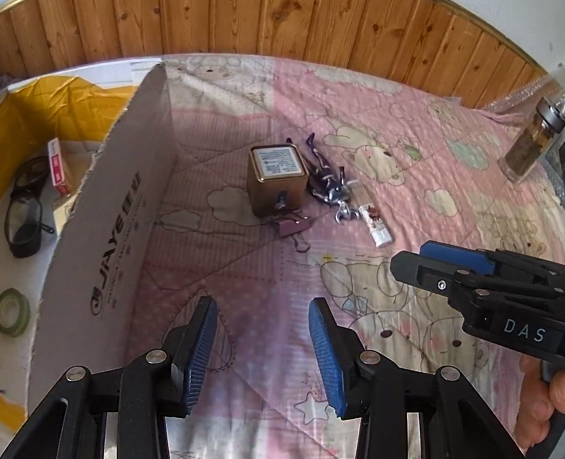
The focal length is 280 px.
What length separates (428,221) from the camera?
299mm

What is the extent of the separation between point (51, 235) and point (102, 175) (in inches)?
6.36

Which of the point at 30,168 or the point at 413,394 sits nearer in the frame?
the point at 413,394

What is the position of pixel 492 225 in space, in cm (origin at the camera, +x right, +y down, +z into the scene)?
(30.6, -0.6, 31.8)

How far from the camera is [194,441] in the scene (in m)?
0.152

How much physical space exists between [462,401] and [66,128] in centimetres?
39.3

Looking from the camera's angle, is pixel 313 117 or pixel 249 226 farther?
pixel 313 117

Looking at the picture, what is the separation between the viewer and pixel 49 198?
0.226 meters

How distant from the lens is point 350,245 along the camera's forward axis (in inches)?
10.34

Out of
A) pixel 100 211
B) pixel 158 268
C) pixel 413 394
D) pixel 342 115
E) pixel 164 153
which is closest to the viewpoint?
pixel 413 394

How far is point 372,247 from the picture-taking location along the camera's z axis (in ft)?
0.869

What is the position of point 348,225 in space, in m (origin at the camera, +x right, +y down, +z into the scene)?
(0.066, -0.004, 0.274)

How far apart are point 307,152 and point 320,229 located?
0.105 m

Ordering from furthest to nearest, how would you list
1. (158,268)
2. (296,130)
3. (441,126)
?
(441,126) → (296,130) → (158,268)

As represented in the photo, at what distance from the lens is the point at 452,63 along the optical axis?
17.42 inches

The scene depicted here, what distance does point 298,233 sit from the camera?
0.260 meters

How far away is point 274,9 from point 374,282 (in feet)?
1.510

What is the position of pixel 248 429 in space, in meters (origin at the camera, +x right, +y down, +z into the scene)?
(-0.022, 0.146, 0.164)

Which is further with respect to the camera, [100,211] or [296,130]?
[296,130]

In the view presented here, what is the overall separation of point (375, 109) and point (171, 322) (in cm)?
42.1

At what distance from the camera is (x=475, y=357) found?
21.5cm

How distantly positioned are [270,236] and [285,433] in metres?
0.170

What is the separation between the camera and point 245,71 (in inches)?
16.28
